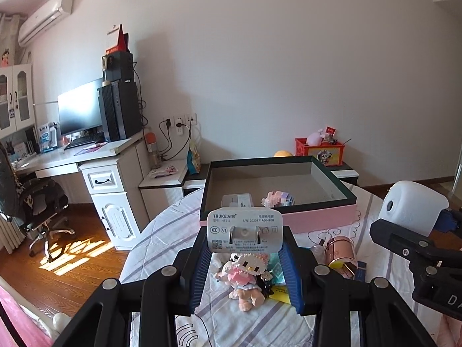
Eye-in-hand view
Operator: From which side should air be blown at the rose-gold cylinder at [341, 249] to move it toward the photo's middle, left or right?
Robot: right
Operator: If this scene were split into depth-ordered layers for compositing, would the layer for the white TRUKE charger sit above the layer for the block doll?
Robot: yes
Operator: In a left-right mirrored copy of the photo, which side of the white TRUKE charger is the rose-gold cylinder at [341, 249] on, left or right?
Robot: left
